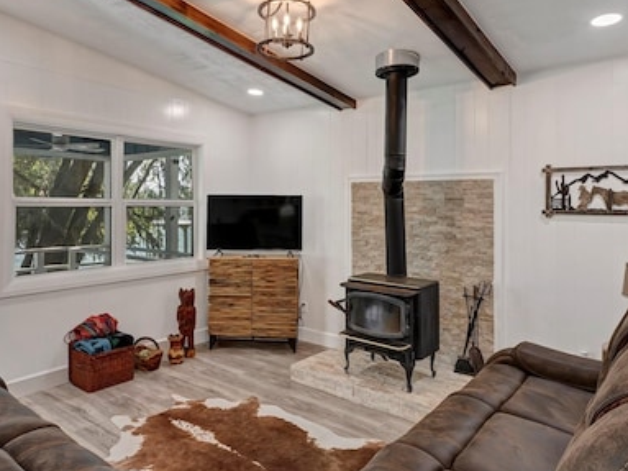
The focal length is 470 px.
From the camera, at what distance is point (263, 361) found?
4.30 metres

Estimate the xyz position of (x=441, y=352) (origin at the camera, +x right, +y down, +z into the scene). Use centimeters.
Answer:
(106, 97, 419)

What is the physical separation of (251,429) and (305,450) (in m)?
0.40

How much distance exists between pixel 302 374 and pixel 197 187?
7.02ft

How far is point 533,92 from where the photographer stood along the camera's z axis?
366cm

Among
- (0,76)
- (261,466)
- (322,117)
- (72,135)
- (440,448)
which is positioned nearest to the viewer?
(440,448)

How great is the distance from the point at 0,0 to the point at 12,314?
87.2 inches

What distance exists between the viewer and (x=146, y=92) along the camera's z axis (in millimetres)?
4057

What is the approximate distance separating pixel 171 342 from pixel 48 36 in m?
2.73

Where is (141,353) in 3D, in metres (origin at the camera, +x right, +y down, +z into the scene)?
(-1.47, 0.99, 3.93)

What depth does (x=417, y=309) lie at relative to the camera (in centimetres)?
346

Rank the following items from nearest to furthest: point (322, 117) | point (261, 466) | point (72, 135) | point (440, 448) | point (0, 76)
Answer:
point (440, 448) → point (261, 466) → point (0, 76) → point (72, 135) → point (322, 117)

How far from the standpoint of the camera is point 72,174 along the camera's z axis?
12.2 feet

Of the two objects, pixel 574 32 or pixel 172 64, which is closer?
pixel 574 32

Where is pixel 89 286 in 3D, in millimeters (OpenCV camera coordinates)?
(-1868, 413, 3754)

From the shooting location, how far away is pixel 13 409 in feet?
6.32

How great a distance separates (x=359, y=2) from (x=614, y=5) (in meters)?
1.36

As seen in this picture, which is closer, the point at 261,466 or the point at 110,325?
the point at 261,466

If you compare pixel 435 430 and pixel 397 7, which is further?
pixel 397 7

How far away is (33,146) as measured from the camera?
3.44 metres

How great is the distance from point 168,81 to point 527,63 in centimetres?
303

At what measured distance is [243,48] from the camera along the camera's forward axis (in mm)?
3254

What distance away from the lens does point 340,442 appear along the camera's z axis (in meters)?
2.92
